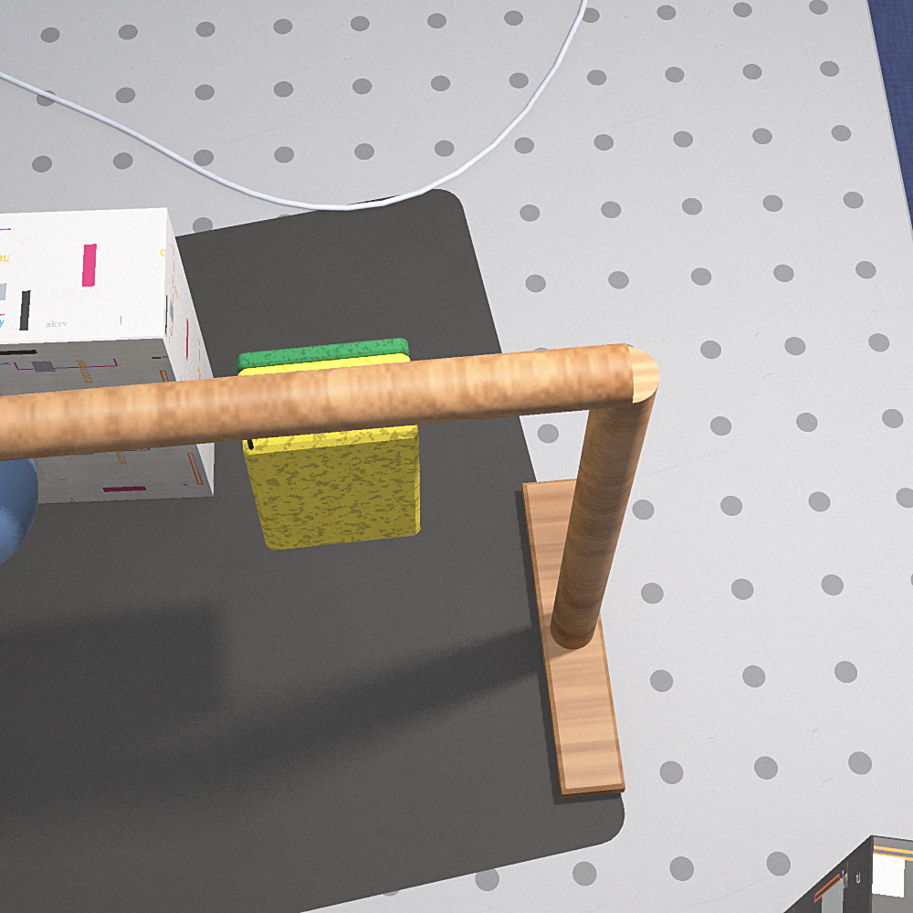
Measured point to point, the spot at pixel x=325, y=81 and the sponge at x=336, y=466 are 42 cm apart.
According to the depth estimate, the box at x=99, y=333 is 69 cm from the camera.
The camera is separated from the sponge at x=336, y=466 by 60 cm.
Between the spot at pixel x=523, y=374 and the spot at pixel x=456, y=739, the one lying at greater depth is the spot at pixel x=456, y=739.
